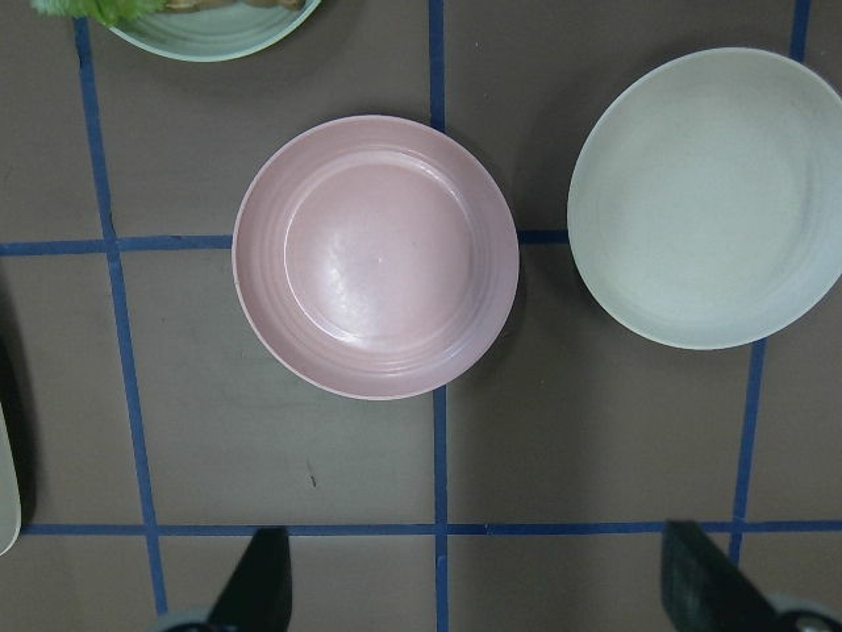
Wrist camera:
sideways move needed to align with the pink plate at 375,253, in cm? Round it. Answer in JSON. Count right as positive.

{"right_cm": -5}

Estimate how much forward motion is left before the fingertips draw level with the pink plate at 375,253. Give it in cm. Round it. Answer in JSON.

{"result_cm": 30}

